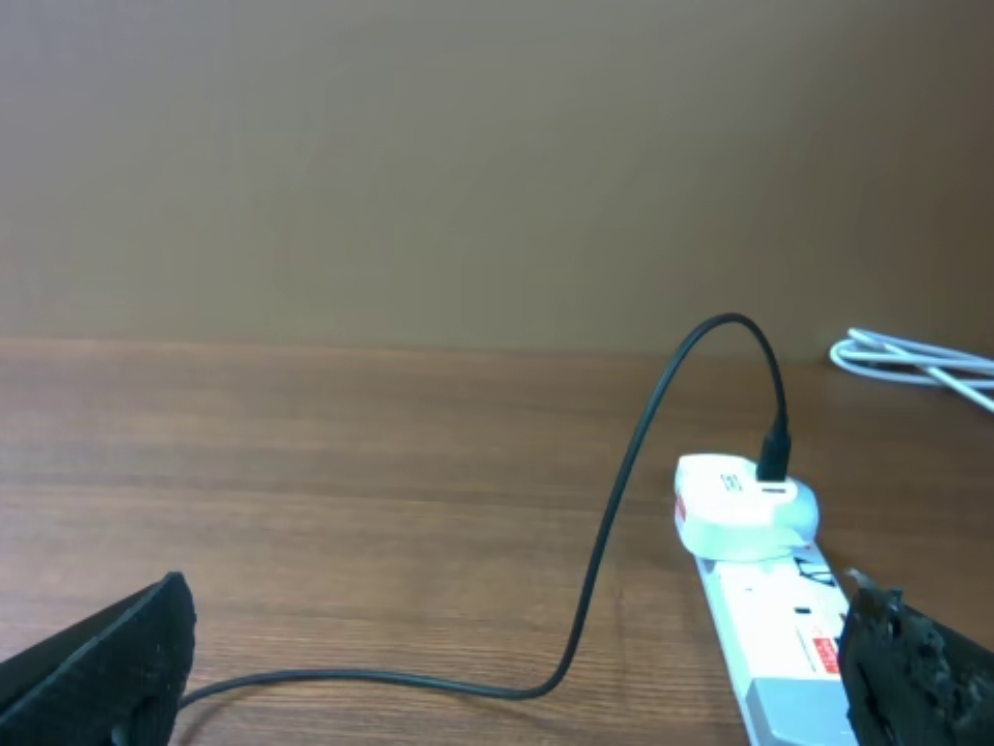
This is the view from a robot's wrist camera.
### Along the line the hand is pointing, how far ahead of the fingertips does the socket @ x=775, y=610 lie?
6.7 in

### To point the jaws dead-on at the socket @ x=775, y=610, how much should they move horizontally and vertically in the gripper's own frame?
Right 4.7 in / down 6.4 in

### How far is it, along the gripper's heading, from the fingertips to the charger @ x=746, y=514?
8.1 in

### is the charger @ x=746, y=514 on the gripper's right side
Yes

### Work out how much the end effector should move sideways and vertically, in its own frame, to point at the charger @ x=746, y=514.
Right 4.5 in / down 5.3 in

